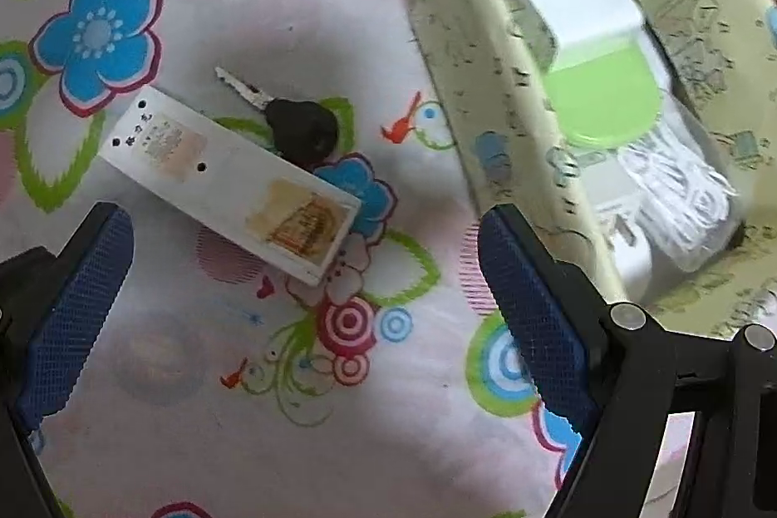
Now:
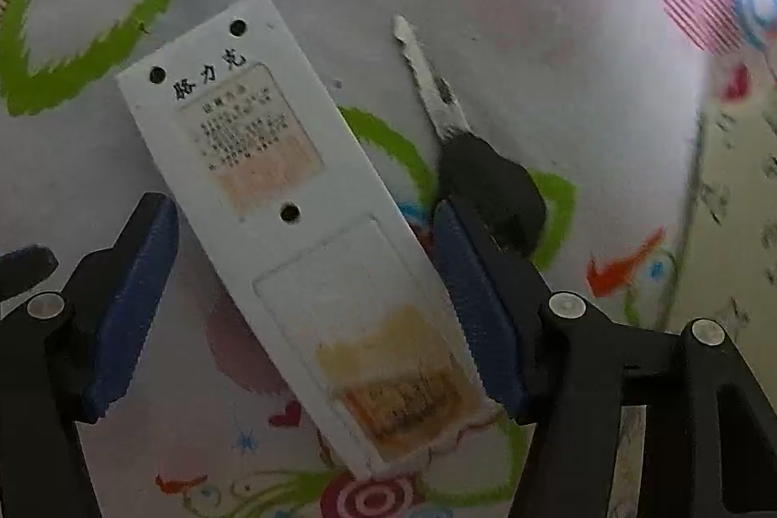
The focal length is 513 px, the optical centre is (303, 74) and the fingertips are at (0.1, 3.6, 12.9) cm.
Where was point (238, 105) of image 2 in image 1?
[157, 135]
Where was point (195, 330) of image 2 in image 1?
[193, 263]
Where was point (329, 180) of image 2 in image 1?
[212, 144]
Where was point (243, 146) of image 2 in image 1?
[168, 150]
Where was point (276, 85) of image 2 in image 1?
[169, 118]
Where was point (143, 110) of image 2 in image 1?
[116, 159]
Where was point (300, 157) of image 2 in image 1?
[194, 141]
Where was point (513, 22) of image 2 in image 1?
[273, 40]
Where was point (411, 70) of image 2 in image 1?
[232, 87]
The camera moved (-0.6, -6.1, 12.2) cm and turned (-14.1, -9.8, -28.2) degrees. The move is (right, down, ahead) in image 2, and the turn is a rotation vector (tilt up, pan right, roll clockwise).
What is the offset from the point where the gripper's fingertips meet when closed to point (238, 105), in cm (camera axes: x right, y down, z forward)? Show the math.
In image 1: (157, 135)
Lens distortion: small
With the camera's turn undone = (157, 135) rotated by (14.1, 9.8, 28.2) degrees = (263, -41)
Disparity in y = -41 - 105 = -146 px
Pixels from centre = -41 - 74 = -115 px
Depth = (focal length × move down - pixels from centre × move ahead) / disparity = (513 × (-6.1) - (-115) × 12.2) / (-146) = (-3129.3 - (-1403)) / (-146) = -1726.3 / (-146) = 11.8 cm
Right of the camera = (x - centre x) × depth / focal length = (238 - 303) × 11.8 / 513 = -1.5 cm
Down from the camera = (y - centre y) × depth / focal length = (105 - 74) × 11.8 / 513 = 0.7 cm
Offset = (right, down, depth) - fingertips = (-1.5, 0.7, 11.8) - (0.1, 3.6, 12.9) = (-1.6, -2.9, -1.1) cm
Would the fingertips close on that exact spot? no
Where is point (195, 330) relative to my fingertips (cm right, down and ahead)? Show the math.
In image 1: (193, 263)
Lens distortion: large, but it has little effect on this depth
With the camera's turn undone = (193, 263) rotated by (14.1, 9.8, 28.2) degrees = (241, 83)
Disparity in y = 83 - 330 = -247 px
Pixels from centre = 83 - 74 = 9 px
Depth = (focal length × move down - pixels from centre × move ahead) / disparity = (513 × (-6.1) - 9 × 12.2) / (-247) = (-3129.3 - 109.8) / (-247) = -3239.1 / (-247) = 13.1 cm
Right of the camera ≈ -3.1 cm
Down from the camera ≈ 7.3 cm
Offset = (right, down, depth) - fingertips = (-3.1, 7.3, 13.1) - (0.1, 3.6, 12.9) = (-3.2, 3.7, 0.2) cm
Would the fingertips close on that exact spot? no
